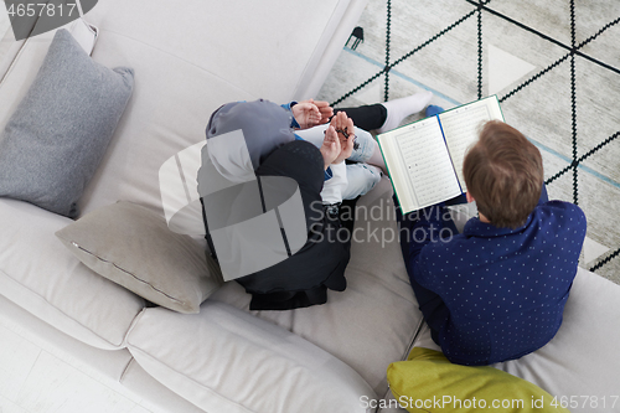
(1) Measure longest side of the open book.
A) 37.7 centimetres
B) 14.9 centimetres
C) 9.3 centimetres
D) 23.7 centimetres
Solution: A
(2) I need the actual distance from the gray throw pillow @ [144, 256] to the book page @ [466, 128], not the on-screen one.
A) 90.8 centimetres
B) 19.9 centimetres
C) 33.0 centimetres
D) 54.8 centimetres
Solution: A
(3) Please report the distance between the lens and the gray throw pillow @ [144, 256].
A) 75.8 centimetres
B) 108.2 centimetres
Solution: B
(4) Could you tell me how long the book page @ [466, 128] is in the real world?
A) 22.7 centimetres
B) 16.1 centimetres
Solution: A
